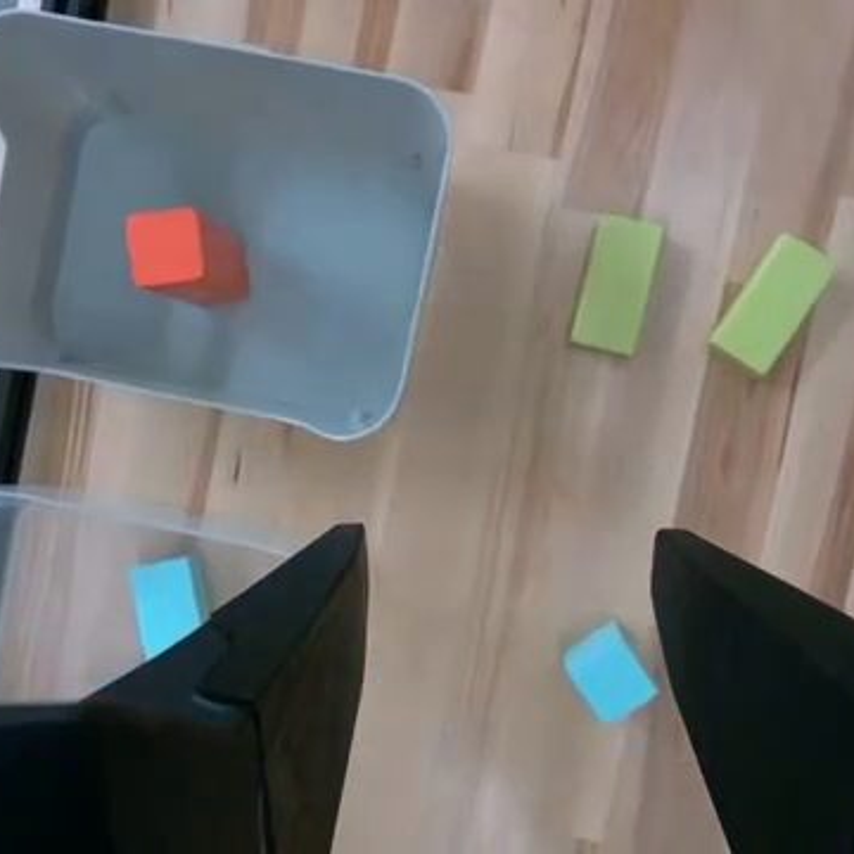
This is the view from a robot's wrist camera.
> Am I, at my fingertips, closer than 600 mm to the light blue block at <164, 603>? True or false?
True.
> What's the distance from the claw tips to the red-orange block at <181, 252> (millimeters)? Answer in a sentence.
Distance is 249 mm.
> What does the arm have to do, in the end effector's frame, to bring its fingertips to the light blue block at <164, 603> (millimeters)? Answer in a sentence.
Shift 148 mm to the left, 138 mm down and 207 mm forward.
